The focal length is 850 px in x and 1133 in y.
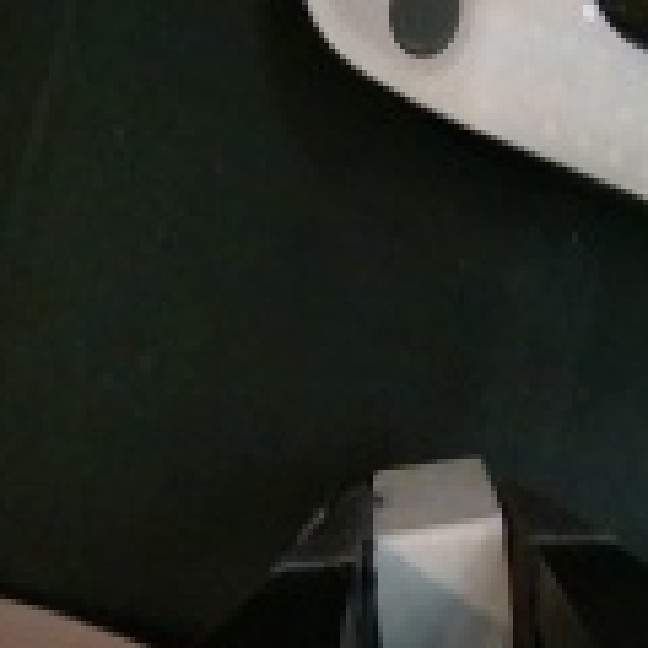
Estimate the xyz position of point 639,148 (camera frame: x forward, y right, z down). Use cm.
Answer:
(15.9, 6.0, -2.5)

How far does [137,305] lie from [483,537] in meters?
0.09

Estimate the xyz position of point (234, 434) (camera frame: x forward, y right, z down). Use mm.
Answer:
(185, -19, 18)

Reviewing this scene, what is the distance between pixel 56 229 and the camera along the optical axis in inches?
7.25

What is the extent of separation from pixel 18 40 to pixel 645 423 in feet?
0.49

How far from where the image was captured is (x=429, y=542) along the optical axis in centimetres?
11.7

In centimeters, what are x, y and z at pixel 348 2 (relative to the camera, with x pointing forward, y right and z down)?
(16.4, 0.5, -4.5)

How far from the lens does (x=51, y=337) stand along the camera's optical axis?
0.18 meters

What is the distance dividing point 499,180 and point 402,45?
0.134 ft

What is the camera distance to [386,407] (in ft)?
0.61

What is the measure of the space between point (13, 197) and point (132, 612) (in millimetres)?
70

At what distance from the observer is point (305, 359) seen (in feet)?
0.61

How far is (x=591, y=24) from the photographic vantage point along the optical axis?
6.27 inches

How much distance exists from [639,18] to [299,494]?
0.327 ft

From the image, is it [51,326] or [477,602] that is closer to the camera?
[477,602]

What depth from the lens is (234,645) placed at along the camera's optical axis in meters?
0.09

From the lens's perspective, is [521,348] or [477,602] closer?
[477,602]

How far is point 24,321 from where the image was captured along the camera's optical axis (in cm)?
18.3

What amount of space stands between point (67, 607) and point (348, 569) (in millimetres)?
93

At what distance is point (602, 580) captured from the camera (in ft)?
0.33

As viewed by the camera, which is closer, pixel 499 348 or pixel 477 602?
pixel 477 602
